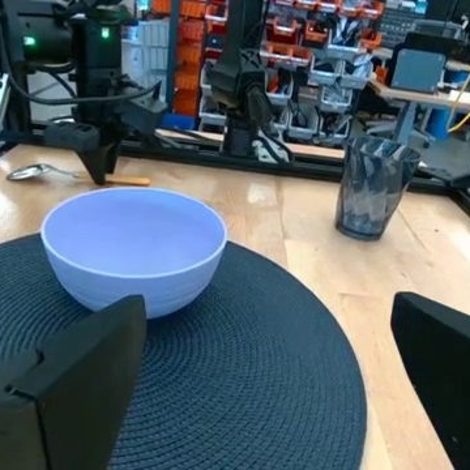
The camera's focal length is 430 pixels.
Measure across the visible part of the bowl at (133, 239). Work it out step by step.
Actual span ≈ 14.0 cm
Edge pixels: (42, 237), (218, 262)
Span in pixels = sqrt((218 - 42)^2 + (262 - 237)^2) = 178 px
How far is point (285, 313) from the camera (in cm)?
38.9
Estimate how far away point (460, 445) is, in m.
0.081
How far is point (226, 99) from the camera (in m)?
0.644
